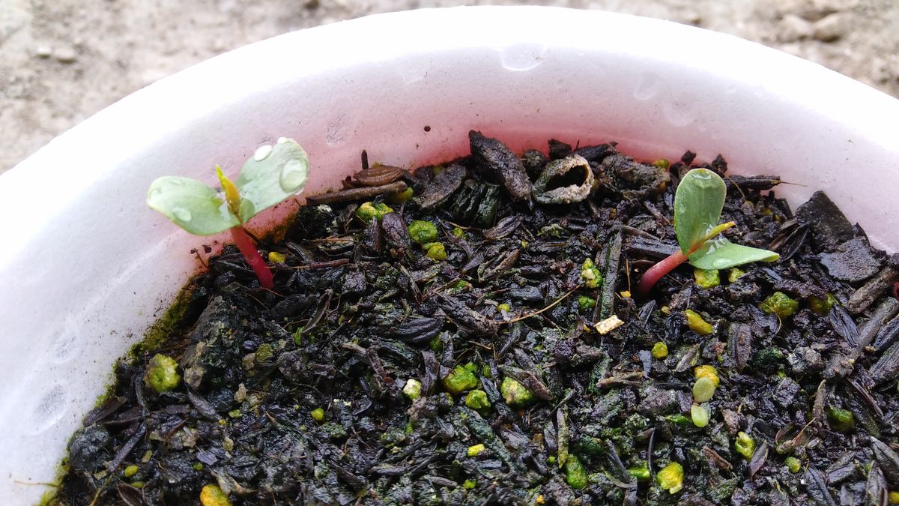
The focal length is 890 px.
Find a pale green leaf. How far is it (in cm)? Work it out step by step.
Position in the image: (728, 255)
Endpoints: (689, 255), (779, 255)
Size in pixels = 779 − 689 = 90 px
Physical size ≈ 1.4 cm
Depth = focal length × physical size / size in pixels = 890 × 1.4 / 90 = 13.8 cm
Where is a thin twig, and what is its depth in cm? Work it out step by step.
Position in the image: (544, 309)
Endpoints: (500, 322), (580, 286)
Size in pixels = √((580 − 500)² + (322 − 286)²) = 88 px
Physical size ≈ 1.5 cm
Depth = focal length × physical size / size in pixels = 890 × 1.5 / 88 = 15.2 cm
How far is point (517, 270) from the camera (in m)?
0.156
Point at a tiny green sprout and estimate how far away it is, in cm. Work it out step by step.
Position in the image: (237, 200)
Endpoints: (168, 218), (309, 171)
Size in pixels = √((309 − 168)² + (218 − 171)²) = 149 px
Physical size ≈ 2.2 cm
Depth = focal length × physical size / size in pixels = 890 × 2.2 / 149 = 13.1 cm
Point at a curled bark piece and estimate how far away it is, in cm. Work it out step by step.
Position in the image: (565, 181)
Endpoints: (534, 196), (589, 169)
Size in pixels = √((589 − 534)² + (196 − 169)²) = 61 px
Physical size ≈ 1.1 cm
Depth = focal length × physical size / size in pixels = 890 × 1.1 / 61 = 16.0 cm
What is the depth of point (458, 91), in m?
0.159
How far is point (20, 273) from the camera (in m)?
0.130
